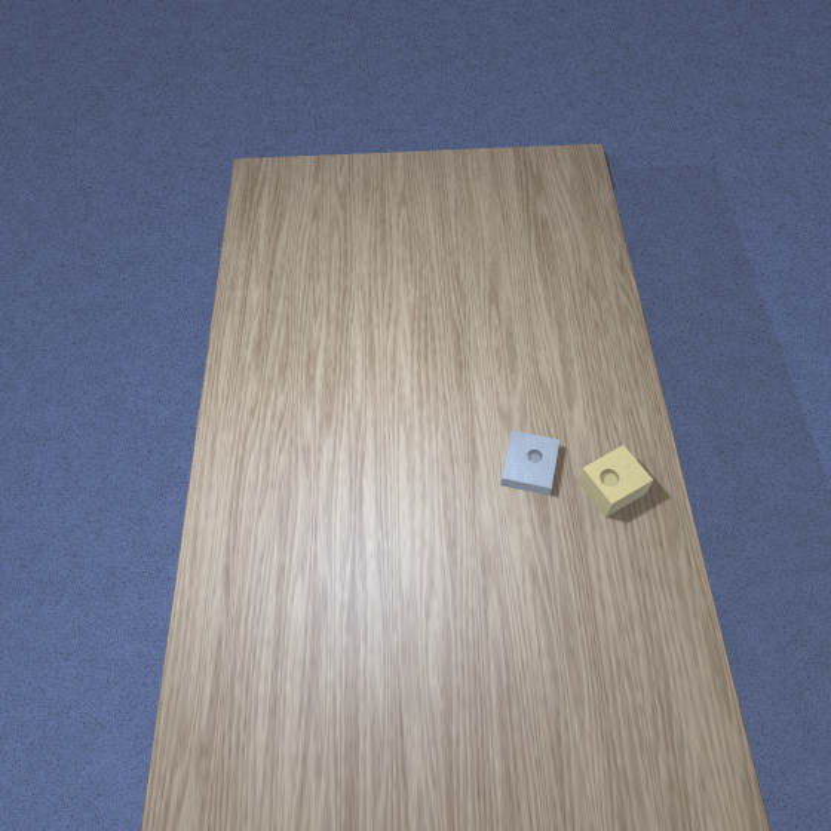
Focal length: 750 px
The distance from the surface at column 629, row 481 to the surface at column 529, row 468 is 13.1cm.
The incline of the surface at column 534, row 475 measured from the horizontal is 1°.
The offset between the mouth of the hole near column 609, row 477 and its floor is 1.0cm.
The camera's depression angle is 59°.
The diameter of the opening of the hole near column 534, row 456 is 2.1cm.
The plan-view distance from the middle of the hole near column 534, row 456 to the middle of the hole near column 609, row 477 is 10.1cm.
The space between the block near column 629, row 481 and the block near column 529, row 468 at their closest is 3.4cm.
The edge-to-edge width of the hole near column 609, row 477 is 2.6cm.
